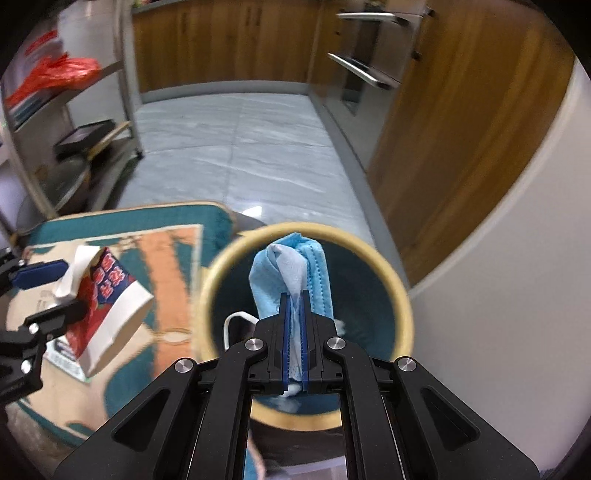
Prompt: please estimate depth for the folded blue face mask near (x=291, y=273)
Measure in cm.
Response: 11.6 cm

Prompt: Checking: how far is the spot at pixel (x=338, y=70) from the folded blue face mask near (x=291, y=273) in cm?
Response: 103.2 cm

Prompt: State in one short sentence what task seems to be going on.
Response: Trash is being thrown into a round bin.

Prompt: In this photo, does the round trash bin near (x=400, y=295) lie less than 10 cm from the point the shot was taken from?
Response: No

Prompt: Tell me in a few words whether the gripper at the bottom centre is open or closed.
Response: Nearly closed

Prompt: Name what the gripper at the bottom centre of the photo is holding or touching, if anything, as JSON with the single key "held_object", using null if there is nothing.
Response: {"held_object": "blue face mask"}

